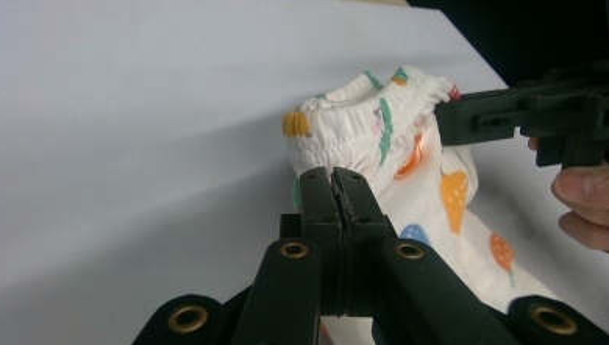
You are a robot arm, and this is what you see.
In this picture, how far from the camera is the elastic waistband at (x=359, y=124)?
140 mm
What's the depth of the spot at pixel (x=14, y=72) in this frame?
126 mm
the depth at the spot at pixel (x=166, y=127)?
145 mm
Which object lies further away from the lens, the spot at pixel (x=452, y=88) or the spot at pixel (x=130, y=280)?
the spot at pixel (x=452, y=88)
